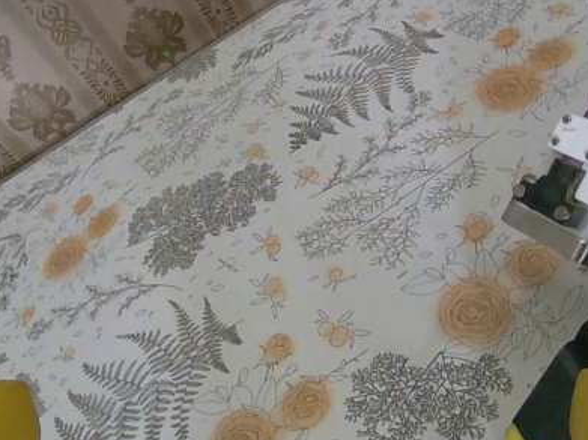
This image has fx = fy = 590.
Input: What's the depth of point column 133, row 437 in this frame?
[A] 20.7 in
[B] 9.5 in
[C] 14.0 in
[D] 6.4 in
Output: C
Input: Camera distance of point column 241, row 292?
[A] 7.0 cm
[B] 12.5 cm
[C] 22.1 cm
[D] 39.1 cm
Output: D
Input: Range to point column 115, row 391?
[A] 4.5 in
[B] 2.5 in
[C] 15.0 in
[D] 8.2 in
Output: C
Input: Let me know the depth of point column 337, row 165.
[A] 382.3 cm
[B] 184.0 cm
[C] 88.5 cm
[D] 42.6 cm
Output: D
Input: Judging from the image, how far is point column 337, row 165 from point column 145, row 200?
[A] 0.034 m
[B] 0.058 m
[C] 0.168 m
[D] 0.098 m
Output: C
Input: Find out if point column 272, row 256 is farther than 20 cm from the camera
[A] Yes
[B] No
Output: A
